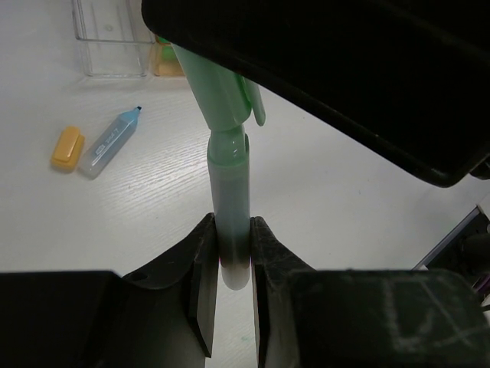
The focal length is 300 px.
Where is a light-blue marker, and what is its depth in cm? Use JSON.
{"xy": [101, 152], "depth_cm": 32.7}
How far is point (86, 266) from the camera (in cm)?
29.9
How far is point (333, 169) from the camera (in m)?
0.460
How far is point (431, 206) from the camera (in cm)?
51.8
